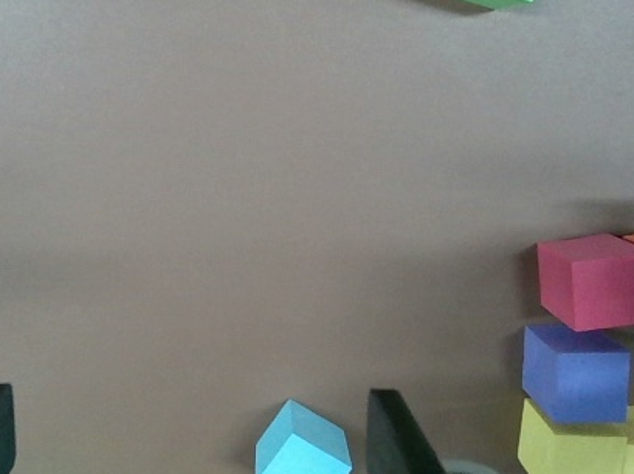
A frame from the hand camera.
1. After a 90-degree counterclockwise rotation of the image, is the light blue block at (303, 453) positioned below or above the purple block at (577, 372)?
Below.
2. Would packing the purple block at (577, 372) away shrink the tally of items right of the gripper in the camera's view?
Yes.
